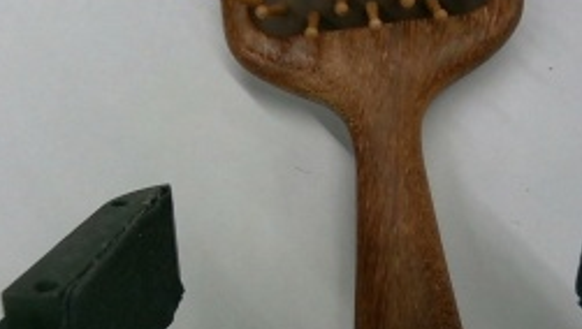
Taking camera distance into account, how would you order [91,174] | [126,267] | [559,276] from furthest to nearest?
1. [91,174]
2. [559,276]
3. [126,267]

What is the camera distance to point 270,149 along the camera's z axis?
14.6 cm

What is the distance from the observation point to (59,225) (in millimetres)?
151

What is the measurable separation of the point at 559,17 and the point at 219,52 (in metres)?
0.102

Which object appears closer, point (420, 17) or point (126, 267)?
point (126, 267)

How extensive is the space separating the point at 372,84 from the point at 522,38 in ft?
0.163

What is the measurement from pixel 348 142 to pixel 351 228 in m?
0.024

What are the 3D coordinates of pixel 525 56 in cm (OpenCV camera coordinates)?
(6.8, -3.1, 14.1)

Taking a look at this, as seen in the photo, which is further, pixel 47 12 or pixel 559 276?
pixel 47 12

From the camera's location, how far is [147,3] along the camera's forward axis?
0.544 feet

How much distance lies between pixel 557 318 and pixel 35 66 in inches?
6.69

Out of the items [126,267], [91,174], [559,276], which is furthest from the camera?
[91,174]

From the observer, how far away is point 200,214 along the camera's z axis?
0.475 ft

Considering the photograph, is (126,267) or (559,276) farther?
(559,276)

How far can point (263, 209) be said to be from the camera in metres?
0.142

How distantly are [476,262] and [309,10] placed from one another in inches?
3.21

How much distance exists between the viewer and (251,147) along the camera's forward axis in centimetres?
14.7

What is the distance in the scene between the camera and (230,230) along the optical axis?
0.142m

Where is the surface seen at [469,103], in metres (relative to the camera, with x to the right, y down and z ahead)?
(0.051, -0.017, 0.140)

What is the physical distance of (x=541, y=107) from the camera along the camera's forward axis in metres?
0.136

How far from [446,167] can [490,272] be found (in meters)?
0.030

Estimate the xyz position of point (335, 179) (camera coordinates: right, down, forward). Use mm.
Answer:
(13, 4, 141)

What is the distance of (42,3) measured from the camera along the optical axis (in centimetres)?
17.2
